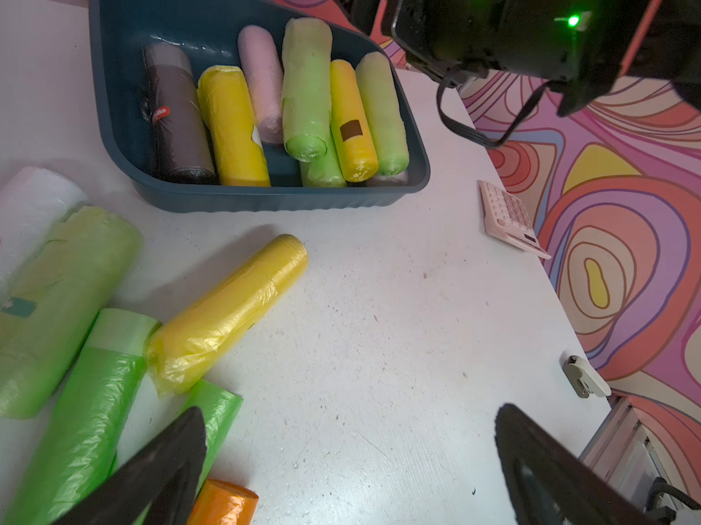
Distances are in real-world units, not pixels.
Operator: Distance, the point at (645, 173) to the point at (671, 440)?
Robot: approx. 44.8 centimetres
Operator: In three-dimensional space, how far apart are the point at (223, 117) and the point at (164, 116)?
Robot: approx. 5.3 centimetres
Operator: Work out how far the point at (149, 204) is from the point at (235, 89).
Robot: approx. 14.6 centimetres
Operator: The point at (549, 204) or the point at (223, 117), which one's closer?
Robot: the point at (223, 117)
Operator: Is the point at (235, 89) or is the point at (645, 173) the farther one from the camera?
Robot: the point at (645, 173)
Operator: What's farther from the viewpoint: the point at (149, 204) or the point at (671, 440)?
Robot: the point at (671, 440)
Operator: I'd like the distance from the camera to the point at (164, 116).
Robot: approx. 28.0 centimetres
